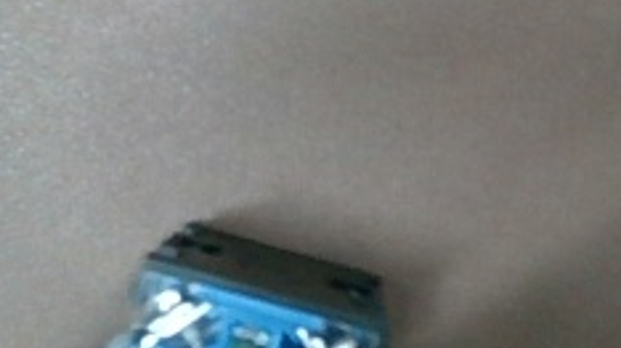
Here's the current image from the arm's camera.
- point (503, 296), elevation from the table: 0 millimetres
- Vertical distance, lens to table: 161 millimetres
